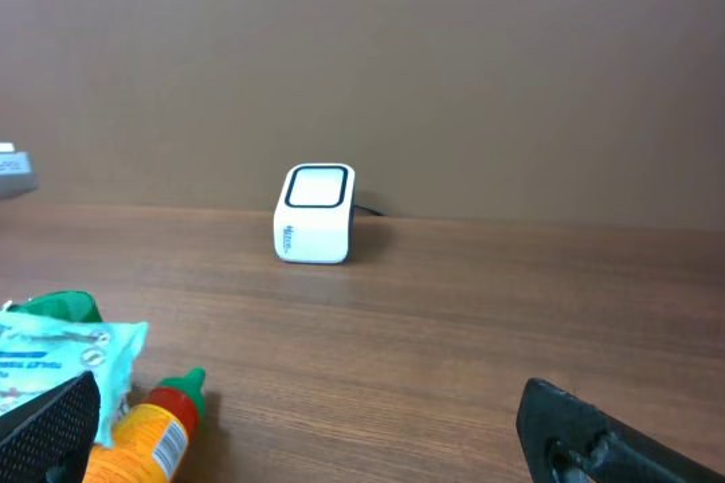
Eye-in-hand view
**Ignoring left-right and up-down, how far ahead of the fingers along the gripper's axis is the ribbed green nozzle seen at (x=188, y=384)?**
Approx. 17.2 cm.

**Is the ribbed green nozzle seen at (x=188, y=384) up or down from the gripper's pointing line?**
It's down in the gripper's frame.

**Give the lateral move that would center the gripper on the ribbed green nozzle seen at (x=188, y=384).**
Maybe 8.9 cm to the left.

